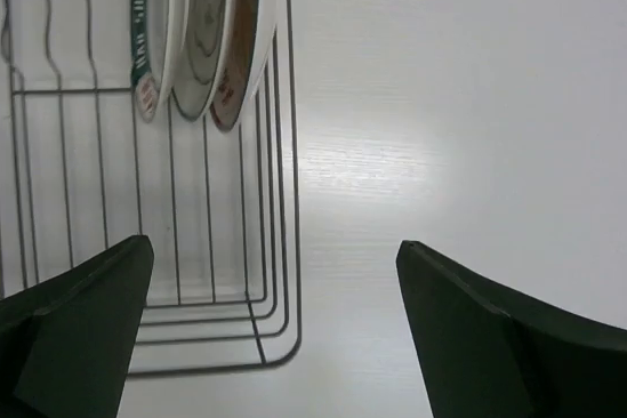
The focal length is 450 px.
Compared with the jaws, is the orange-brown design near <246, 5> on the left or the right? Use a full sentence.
The orange-brown design near <246, 5> lies to the gripper's left.

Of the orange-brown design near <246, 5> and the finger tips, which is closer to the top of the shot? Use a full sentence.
The orange-brown design near <246, 5> is nearer the top of the shot than the finger tips.

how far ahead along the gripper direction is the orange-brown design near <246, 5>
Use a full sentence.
The approach depth from the fingertips to the orange-brown design near <246, 5> is about 14.4 cm.

